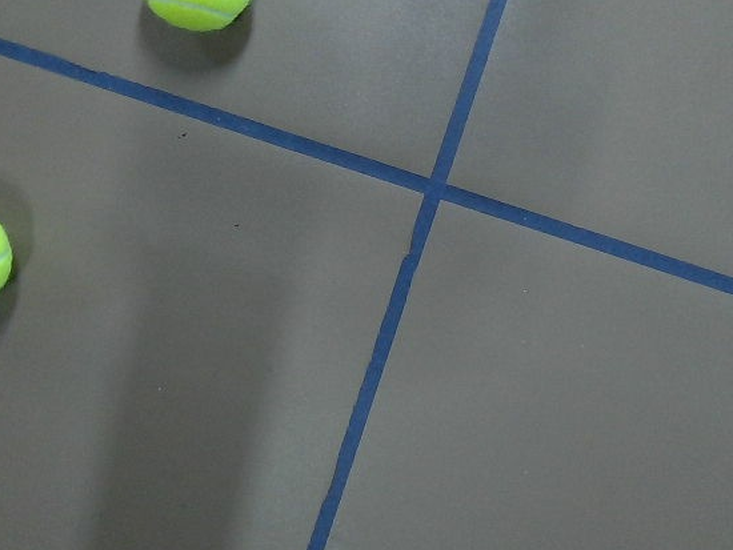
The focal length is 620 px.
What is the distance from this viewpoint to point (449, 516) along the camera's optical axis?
388mm

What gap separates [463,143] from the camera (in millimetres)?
382

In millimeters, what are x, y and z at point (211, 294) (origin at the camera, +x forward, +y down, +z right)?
(380, 12, -96)

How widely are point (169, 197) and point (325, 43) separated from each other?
136 millimetres

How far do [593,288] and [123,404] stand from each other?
0.987ft

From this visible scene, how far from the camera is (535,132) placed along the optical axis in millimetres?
383

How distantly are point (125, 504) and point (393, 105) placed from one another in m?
0.298

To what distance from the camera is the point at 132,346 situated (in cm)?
38.0

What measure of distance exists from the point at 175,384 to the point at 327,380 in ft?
0.309

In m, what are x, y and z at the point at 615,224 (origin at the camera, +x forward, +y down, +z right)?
(0.386, -0.032, 0.154)

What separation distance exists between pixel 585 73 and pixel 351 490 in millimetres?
297

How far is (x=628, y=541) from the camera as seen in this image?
1.285 ft

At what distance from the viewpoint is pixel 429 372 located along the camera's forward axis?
15.17 inches

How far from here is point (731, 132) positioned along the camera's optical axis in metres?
0.387

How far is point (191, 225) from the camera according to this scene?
379 mm

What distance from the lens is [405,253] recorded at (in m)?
0.383

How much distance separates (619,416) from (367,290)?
6.89 inches

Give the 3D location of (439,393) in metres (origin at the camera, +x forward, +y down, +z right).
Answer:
(0.386, 0.074, 0.045)
